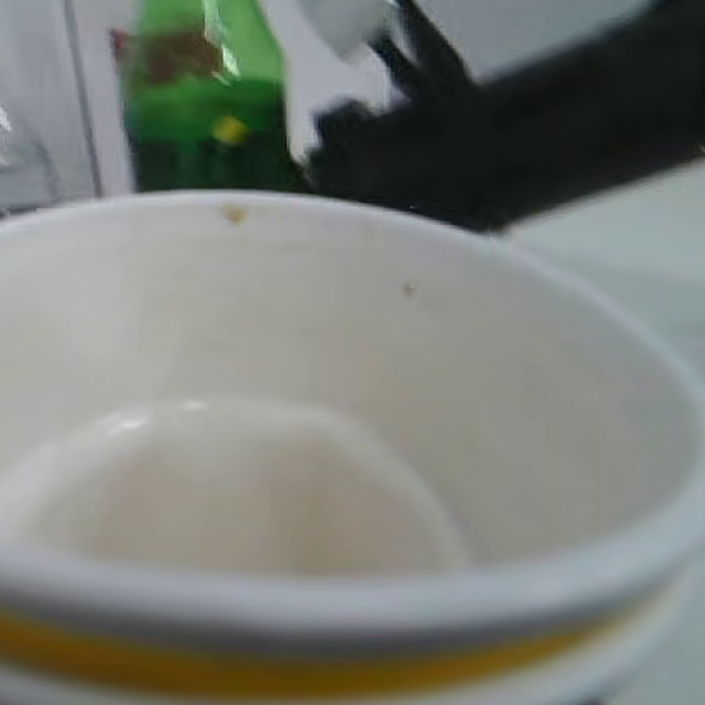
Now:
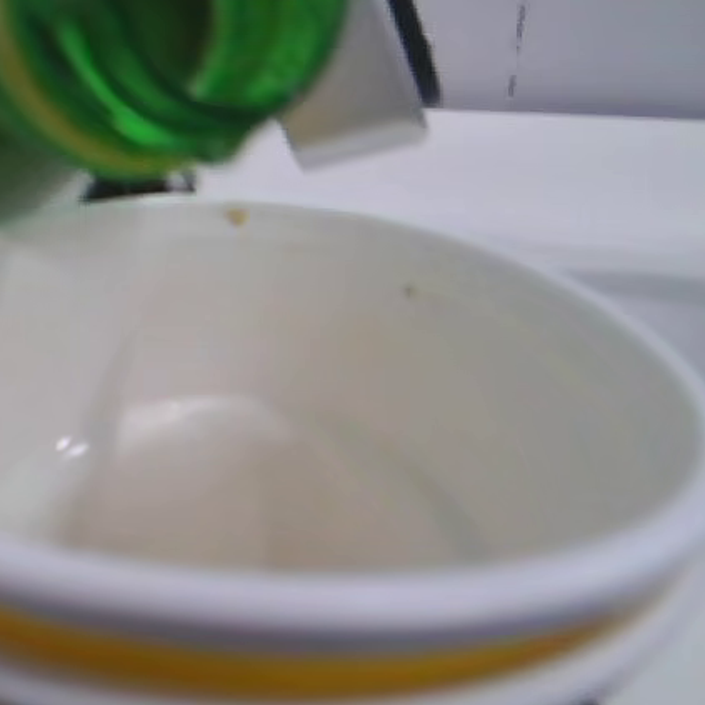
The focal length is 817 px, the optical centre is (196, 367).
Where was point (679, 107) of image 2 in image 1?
out of view
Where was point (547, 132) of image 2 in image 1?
out of view
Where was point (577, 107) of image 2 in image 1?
out of view
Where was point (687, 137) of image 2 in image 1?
out of view
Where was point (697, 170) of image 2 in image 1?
out of view
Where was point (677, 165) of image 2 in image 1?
out of view
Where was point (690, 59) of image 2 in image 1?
out of view
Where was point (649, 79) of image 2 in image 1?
out of view
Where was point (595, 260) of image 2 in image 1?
out of view
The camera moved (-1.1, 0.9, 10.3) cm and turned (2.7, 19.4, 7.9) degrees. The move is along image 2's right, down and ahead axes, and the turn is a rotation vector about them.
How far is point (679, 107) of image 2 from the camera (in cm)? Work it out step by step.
In image 1: out of view, so can't triangulate
Depth ~ 57.2 cm
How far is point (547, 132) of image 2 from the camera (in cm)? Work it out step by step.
In image 1: out of view, so can't triangulate
Depth ~ 52.8 cm
